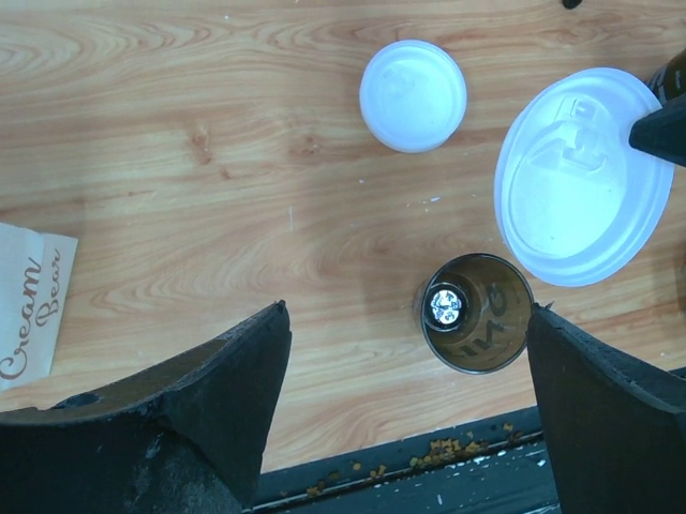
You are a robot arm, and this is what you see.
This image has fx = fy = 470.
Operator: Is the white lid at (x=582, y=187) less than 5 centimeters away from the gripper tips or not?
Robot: no
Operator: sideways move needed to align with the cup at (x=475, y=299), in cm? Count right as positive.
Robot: +5.9
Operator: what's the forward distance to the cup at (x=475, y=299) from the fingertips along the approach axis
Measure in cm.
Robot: 16.2
